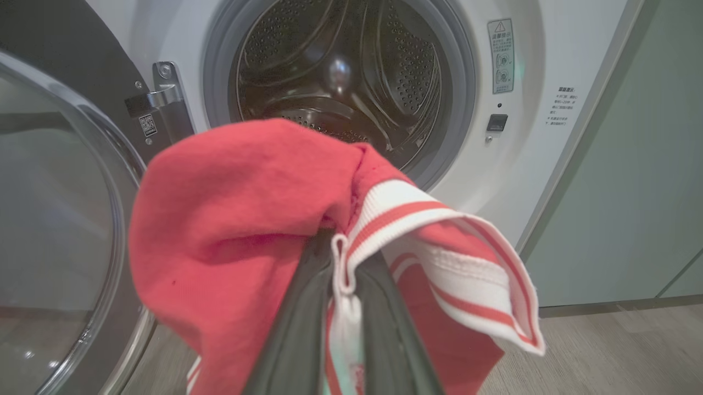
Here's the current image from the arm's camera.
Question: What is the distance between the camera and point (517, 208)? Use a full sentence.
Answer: The z-distance from the camera to point (517, 208) is 15.9 inches.

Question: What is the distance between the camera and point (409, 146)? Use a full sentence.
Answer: The z-distance from the camera to point (409, 146) is 14.7 inches.

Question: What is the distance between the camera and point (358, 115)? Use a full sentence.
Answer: The z-distance from the camera to point (358, 115) is 14.3 inches.

